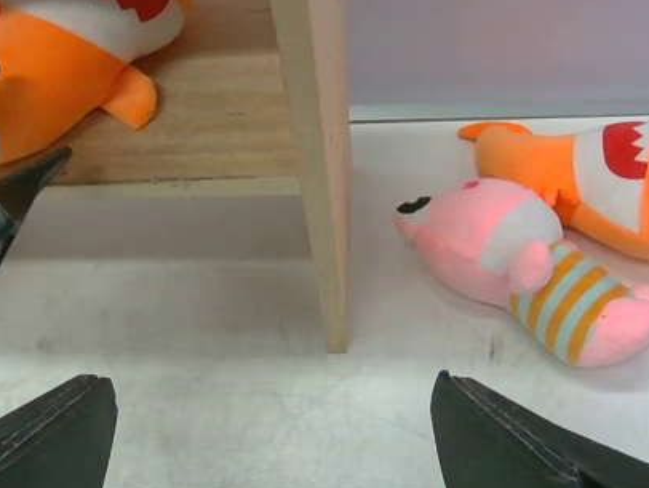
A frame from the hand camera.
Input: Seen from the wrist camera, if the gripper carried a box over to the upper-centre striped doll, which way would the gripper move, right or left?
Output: right
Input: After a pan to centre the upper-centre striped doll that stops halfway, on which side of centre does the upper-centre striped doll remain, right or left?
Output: right
